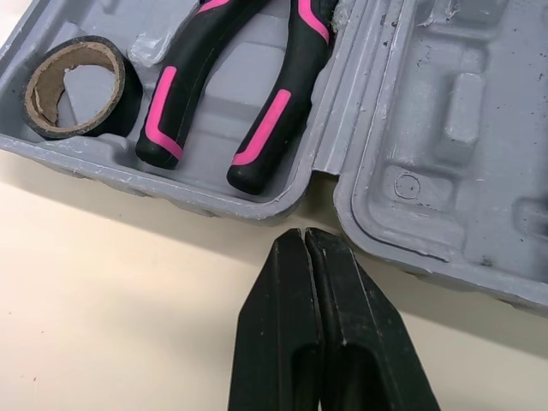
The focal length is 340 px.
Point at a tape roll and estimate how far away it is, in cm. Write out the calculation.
Pixel: (88, 50)
Endpoints: (23, 89), (142, 85)
Apparent size = sqrt((142 - 23)^2 + (89 - 85)^2) = 119 px
Physical size: about 4.2 cm
Depth = focal length * physical size / apparent size = 340 * 4.2 / 119 = 12.0 cm
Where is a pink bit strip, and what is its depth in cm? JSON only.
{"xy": [242, 158], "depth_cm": 9.6}
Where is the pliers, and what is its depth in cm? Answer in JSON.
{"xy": [197, 47], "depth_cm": 11.6}
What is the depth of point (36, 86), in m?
0.12
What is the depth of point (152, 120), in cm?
10.4
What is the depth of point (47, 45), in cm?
12.5
